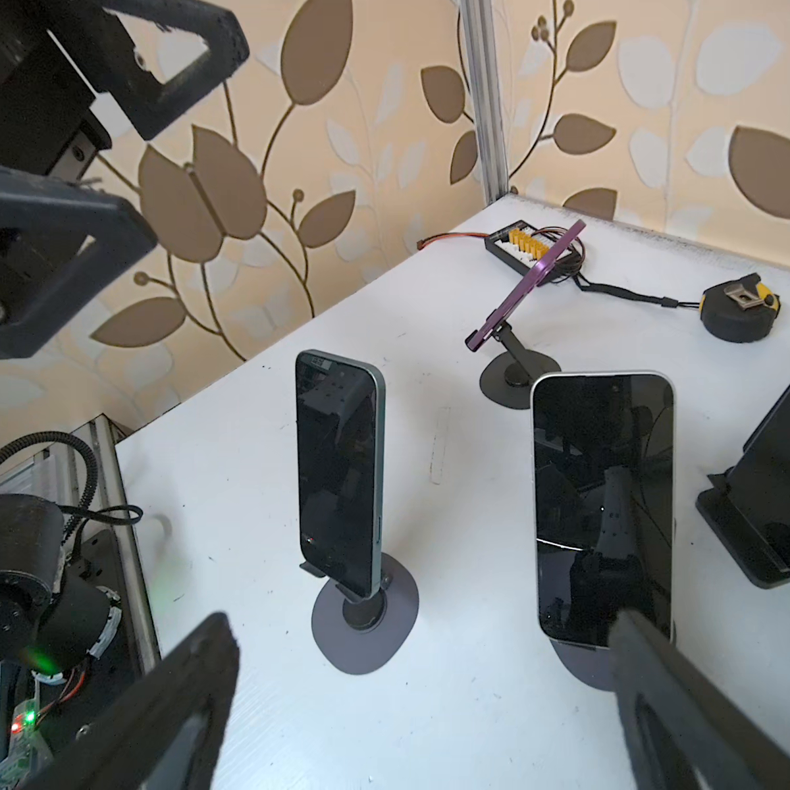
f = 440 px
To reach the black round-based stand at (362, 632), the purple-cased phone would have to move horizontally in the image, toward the left.
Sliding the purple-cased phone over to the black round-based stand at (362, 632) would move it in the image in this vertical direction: down.
